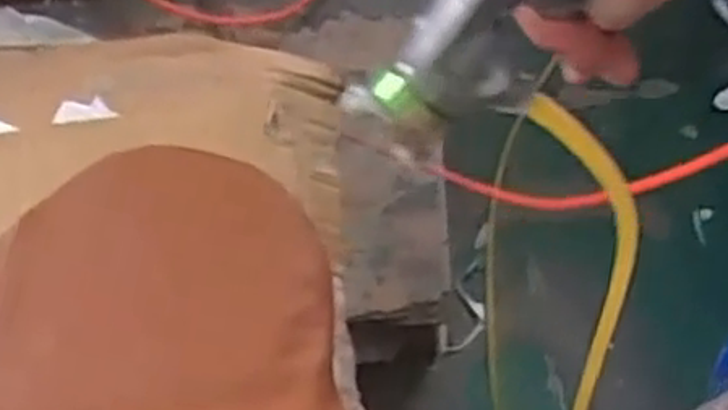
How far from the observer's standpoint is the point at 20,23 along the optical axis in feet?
4.259

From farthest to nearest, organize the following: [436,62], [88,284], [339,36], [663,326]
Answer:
[339,36] → [663,326] → [88,284] → [436,62]

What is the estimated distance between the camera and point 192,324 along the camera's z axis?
0.688 meters

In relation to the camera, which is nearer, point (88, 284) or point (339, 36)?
point (88, 284)

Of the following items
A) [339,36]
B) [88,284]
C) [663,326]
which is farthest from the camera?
[339,36]

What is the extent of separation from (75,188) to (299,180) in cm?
15.2

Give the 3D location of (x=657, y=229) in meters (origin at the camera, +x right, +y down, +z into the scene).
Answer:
(0.426, 0.036, 1.540)

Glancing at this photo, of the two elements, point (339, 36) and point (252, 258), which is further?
point (339, 36)

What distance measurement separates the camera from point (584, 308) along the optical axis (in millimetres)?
1447

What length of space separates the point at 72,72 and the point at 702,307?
0.961m

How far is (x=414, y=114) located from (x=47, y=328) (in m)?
0.417

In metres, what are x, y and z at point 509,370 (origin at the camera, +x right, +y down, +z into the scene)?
(0.192, 0.218, 1.387)

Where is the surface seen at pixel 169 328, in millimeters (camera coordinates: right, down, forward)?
(-126, 80, 689)

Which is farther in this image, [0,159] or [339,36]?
[339,36]

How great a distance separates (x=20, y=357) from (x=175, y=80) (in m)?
0.238

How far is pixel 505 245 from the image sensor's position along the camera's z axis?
1460 mm

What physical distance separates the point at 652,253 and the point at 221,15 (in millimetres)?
704

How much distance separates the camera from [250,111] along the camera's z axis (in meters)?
0.777

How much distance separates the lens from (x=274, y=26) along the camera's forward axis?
5.232 feet

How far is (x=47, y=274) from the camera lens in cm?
69.7

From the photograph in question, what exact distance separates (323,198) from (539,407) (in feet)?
2.306

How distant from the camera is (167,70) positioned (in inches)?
31.73

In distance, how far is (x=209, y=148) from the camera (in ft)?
2.450
